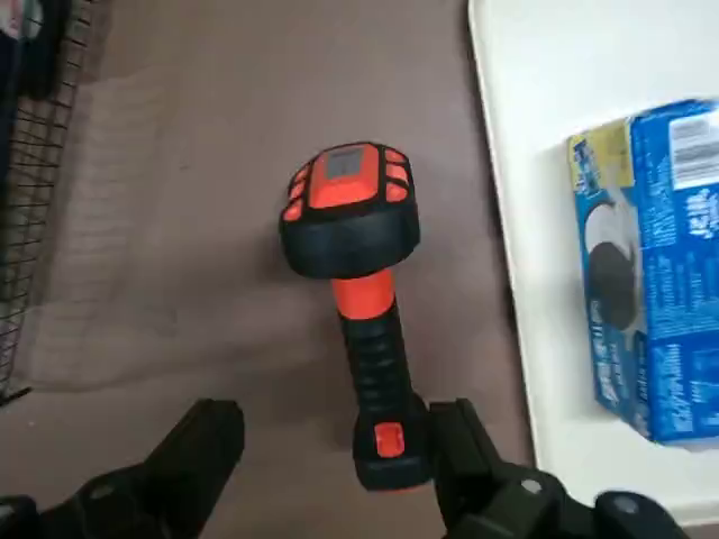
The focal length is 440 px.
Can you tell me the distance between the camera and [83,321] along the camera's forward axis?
0.310 metres

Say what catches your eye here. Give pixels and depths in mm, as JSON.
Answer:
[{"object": "scanner", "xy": [358, 336], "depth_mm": 221}, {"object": "Oreo pack", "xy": [657, 270], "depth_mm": 220}]

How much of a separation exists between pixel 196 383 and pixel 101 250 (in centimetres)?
11.4

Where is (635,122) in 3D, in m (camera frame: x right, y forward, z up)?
(0.132, 0.209, 0.073)

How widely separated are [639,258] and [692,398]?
82 millimetres

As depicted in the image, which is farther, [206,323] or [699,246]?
[206,323]

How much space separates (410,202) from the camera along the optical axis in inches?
7.98

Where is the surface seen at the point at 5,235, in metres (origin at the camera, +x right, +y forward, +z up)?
(-0.248, 0.299, 0.027)

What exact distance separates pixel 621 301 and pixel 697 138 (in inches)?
3.50

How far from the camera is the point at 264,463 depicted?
31.7cm

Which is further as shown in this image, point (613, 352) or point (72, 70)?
point (72, 70)

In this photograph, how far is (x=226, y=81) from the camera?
0.275 m

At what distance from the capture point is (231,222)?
29.0 cm

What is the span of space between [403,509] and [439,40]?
318mm

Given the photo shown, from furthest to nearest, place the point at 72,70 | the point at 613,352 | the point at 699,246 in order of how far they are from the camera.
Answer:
the point at 72,70 → the point at 613,352 → the point at 699,246

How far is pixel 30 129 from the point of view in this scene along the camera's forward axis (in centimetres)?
28.5

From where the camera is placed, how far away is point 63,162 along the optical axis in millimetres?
292

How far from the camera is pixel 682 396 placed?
0.229 metres
